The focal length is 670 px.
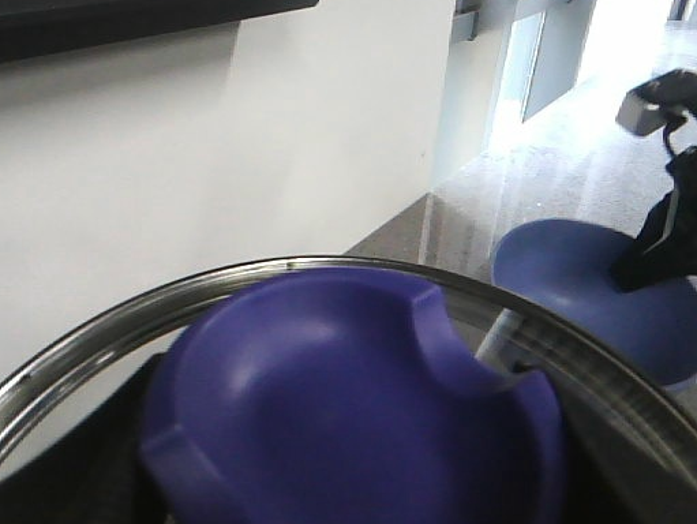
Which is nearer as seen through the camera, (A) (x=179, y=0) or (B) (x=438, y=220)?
(A) (x=179, y=0)

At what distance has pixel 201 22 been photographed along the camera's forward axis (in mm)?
380

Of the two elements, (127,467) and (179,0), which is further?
(179,0)

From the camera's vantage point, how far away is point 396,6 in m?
0.679

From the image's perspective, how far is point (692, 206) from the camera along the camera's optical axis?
1.426 ft

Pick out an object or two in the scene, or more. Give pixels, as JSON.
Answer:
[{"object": "glass lid", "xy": [78, 351]}]

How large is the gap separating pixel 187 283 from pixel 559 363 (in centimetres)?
10.5

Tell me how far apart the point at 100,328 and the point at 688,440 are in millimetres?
147

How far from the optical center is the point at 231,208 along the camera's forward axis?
1.846 ft

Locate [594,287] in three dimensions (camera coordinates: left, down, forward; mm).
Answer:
(-187, 19, 516)

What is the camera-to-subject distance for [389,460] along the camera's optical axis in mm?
105

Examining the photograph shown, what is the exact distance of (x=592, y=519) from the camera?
0.315 feet

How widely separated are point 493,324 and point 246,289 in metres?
0.098

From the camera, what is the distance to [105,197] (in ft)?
1.459

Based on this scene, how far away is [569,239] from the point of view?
52.7cm

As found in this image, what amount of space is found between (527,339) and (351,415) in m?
0.100

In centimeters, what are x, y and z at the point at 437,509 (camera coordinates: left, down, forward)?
(-1.3, 3.6, 10.0)

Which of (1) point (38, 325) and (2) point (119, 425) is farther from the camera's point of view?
(1) point (38, 325)
